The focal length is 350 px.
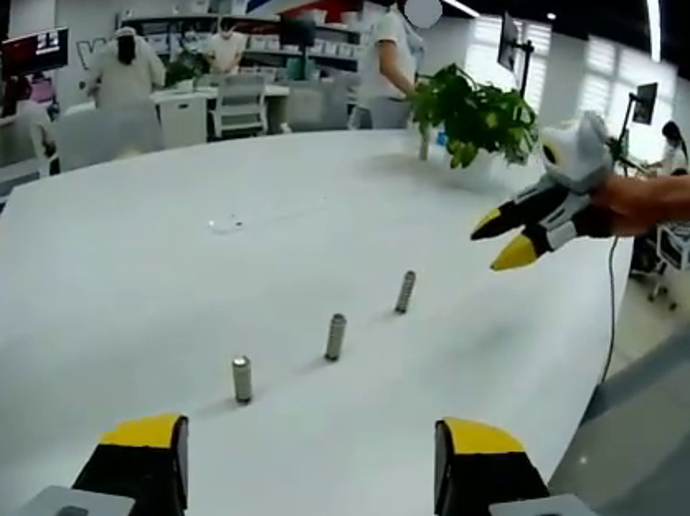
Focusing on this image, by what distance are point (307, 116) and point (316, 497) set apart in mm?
3273

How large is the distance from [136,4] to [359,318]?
19.379 ft

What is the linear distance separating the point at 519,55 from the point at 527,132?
6.455 ft

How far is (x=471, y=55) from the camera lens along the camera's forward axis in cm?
510.2

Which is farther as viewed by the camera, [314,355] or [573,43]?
[573,43]

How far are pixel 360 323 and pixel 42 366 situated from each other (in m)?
0.38

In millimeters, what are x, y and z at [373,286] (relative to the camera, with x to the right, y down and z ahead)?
(40, 39, 482)

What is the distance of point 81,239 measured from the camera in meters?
0.48

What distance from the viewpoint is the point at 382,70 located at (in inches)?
57.24

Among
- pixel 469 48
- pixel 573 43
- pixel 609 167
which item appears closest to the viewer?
pixel 609 167

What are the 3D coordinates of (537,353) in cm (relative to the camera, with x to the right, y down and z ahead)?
(25.2, 12.2, 39.3)

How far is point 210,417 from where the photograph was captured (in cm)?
27.1

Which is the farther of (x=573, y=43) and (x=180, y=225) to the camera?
(x=573, y=43)

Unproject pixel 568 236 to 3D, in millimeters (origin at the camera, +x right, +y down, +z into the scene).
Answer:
(233, -23, 309)

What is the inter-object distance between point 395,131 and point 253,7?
498.9cm

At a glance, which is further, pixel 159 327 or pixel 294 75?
pixel 294 75

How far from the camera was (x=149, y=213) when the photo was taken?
591mm

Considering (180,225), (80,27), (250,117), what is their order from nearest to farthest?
(180,225)
(250,117)
(80,27)

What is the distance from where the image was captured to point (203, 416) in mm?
271

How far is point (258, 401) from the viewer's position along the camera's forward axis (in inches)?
11.71

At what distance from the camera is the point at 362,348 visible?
375 mm

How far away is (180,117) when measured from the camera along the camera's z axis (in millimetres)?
2524

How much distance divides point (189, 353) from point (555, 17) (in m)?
6.56
